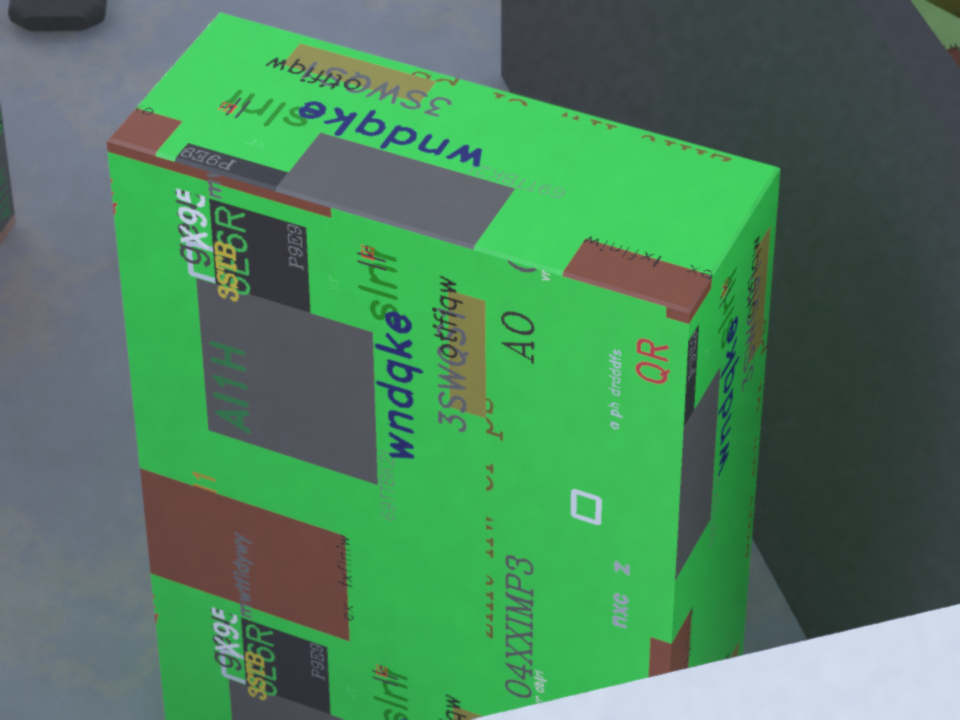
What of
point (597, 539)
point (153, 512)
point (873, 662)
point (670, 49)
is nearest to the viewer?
point (873, 662)

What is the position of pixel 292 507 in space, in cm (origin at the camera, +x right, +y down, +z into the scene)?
(-4.8, 3.7, 81.7)

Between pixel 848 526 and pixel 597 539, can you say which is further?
pixel 848 526

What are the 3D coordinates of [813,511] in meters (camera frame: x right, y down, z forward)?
(0.093, 0.042, 0.895)

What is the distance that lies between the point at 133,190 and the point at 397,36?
383 millimetres

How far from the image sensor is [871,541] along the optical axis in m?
0.85

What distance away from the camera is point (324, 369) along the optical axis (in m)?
0.78

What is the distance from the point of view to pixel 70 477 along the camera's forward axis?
975 mm

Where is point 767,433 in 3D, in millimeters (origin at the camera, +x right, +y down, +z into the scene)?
(82, 21, 920)

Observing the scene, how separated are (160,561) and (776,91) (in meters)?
0.20

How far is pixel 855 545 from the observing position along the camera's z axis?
86.7 centimetres

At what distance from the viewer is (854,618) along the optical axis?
0.88 meters

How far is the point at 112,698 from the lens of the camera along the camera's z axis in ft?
2.98

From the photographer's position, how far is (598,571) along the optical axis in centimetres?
78.2

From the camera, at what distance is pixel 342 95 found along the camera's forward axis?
0.77 m

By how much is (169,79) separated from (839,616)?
251 millimetres

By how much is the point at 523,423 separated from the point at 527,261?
1.96 inches

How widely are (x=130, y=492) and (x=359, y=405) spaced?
0.20m

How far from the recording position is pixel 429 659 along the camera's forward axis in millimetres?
832

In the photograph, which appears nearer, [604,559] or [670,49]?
[604,559]

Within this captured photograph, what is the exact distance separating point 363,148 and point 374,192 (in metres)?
0.02

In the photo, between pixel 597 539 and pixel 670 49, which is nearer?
pixel 597 539

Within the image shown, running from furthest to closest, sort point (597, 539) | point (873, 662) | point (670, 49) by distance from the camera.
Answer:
point (670, 49)
point (597, 539)
point (873, 662)
